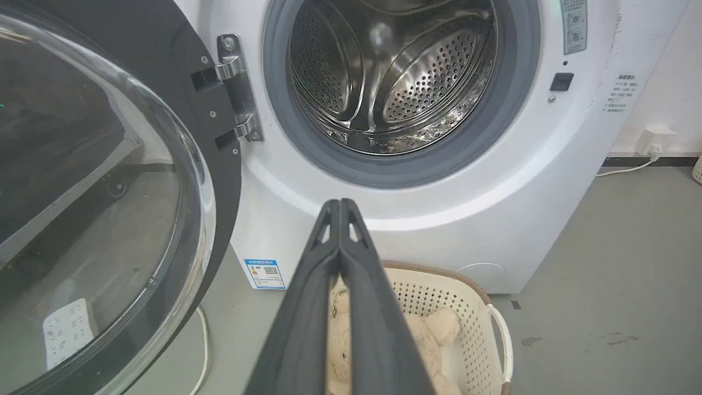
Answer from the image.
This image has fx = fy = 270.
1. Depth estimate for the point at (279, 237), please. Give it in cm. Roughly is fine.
51 centimetres
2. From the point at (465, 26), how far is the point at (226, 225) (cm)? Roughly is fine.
42 centimetres
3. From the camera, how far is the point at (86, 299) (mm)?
262 millimetres
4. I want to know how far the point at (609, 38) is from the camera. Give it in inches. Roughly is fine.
11 inches
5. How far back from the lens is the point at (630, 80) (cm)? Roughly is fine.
30 centimetres
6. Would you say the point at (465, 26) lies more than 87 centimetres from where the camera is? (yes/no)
no
